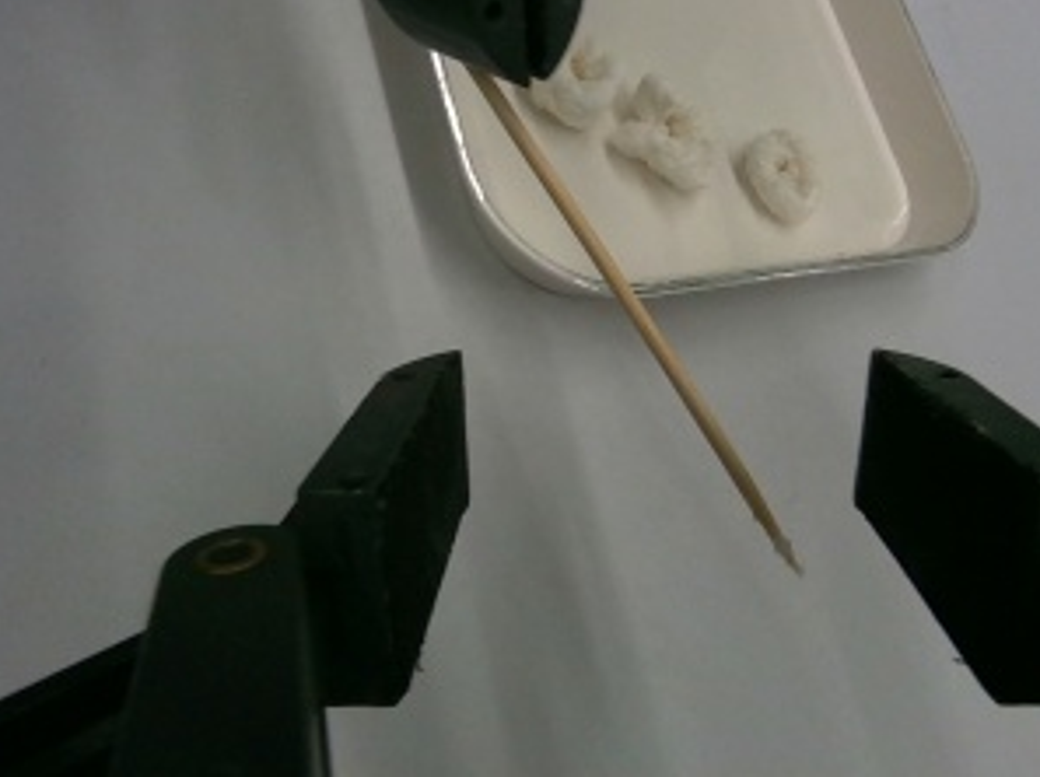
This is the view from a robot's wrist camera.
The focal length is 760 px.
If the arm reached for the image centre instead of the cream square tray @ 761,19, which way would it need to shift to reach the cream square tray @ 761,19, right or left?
right
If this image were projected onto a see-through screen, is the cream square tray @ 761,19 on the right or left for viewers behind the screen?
left
